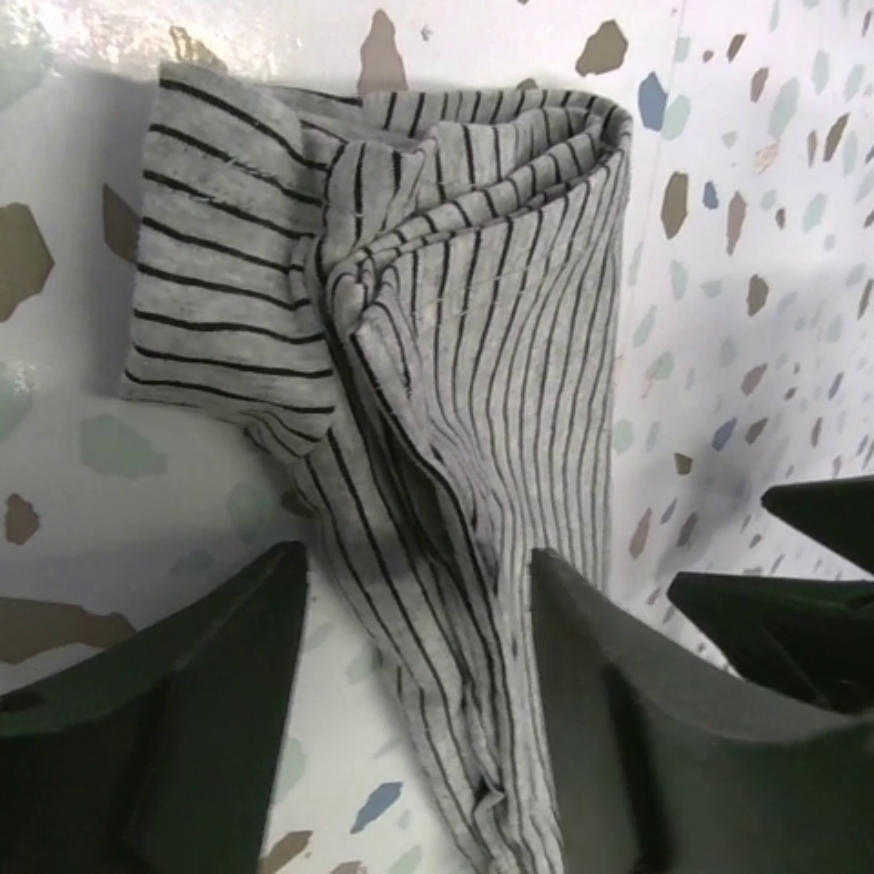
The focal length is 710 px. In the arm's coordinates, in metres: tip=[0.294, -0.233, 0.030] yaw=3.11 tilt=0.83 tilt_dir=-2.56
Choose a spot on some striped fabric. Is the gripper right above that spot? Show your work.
Striped fabric: at (377, 274)
Where the gripper would land: (413, 557)
Offset right in the image ≈ -0.009 m
Offset up in the image ≈ 0.061 m
Image right, in the arm's axes = (cos(yaw), sin(yaw)) = (cos(3.11), sin(3.11)) = (-1.000, 0.032)
Image up, in the arm's axes = (-sin(yaw), cos(yaw)) = (-0.032, -1.000)
Move = offset right × image right + offset up × image up = -0.009 × (-1.000, 0.032) + 0.061 × (-0.032, -1.000) = (0.007, -0.061) m
Target = tip + move = (0.294, -0.233) + (0.007, -0.061) = (0.301, -0.294) m
Distance to move = √(0.007² + (-0.061)²) = 0.061 m
Lined up (within 0.02 m)? 0.061 ≥ 0.02, so no
